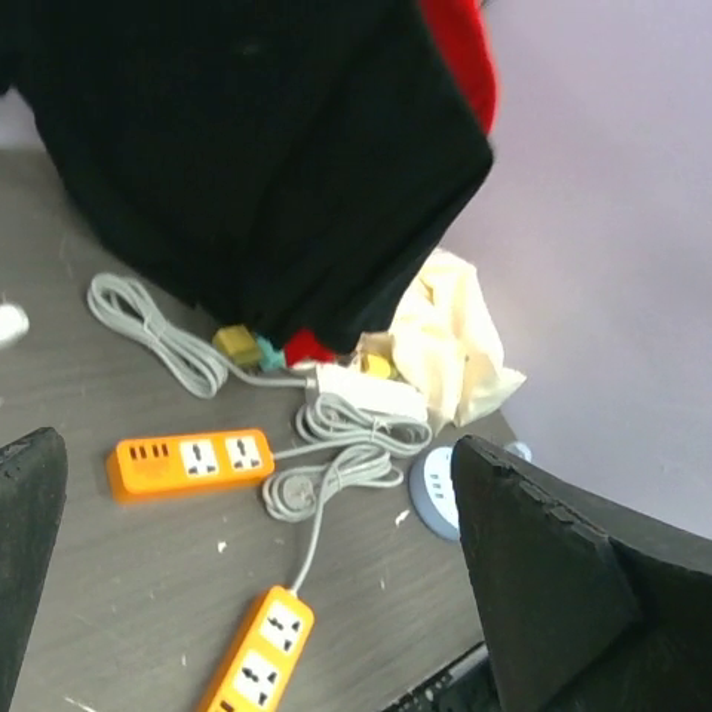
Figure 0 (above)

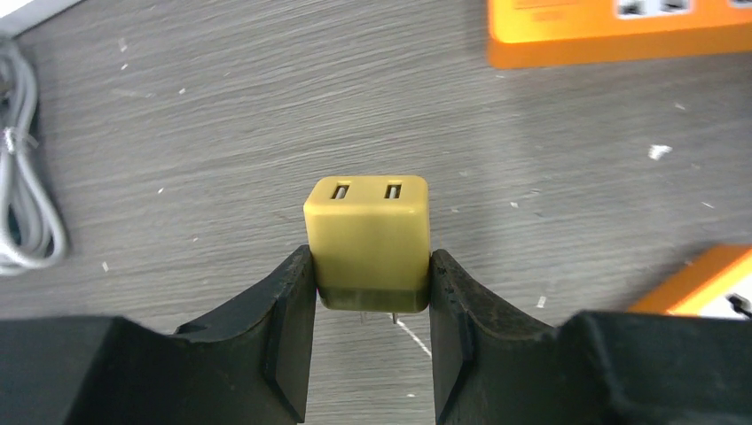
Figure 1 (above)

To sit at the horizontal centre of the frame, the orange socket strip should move left.
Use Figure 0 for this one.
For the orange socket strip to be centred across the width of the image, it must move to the right.
